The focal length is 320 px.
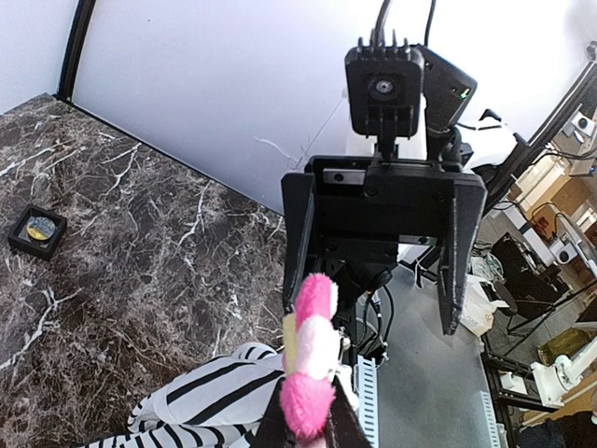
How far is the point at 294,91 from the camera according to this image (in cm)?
58.8

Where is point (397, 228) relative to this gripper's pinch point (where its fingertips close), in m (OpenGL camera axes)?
(0.063, 0.049, -0.107)

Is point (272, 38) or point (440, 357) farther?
point (440, 357)

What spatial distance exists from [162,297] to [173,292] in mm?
18

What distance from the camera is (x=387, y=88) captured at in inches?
5.61

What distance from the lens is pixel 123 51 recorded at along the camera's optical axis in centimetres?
55.7

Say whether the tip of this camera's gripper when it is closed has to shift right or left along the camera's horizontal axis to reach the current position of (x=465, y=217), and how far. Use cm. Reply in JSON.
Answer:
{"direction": "right", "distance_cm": 8.4}

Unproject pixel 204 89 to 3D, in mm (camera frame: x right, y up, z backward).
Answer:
(-185, 268, -597)

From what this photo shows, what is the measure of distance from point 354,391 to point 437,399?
20.9 centimetres

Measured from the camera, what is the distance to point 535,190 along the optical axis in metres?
3.553

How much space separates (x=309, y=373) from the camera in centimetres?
7.1

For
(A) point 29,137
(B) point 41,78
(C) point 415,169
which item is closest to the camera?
(C) point 415,169

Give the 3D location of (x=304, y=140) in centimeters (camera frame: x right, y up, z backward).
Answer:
(1.8, 16.5, -64.4)

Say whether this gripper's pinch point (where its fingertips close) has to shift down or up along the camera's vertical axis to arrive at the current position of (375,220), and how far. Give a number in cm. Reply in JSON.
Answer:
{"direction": "up", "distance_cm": 5.4}

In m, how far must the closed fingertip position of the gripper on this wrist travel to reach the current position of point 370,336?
0.504

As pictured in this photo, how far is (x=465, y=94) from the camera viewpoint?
0.668 feet

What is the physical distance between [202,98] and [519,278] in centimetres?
372.8

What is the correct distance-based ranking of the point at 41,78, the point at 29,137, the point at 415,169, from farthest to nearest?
the point at 41,78 > the point at 29,137 > the point at 415,169

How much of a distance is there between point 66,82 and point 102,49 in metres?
0.129

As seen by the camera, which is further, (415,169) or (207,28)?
(207,28)

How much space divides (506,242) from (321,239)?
407.9 cm

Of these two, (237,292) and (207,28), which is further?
(207,28)

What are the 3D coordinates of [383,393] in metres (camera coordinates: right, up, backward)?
(0.147, -0.288, -0.470)

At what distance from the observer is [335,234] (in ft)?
0.690

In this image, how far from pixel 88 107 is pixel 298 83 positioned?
1.688 feet

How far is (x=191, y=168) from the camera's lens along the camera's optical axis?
0.702 m

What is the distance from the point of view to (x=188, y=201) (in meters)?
0.568
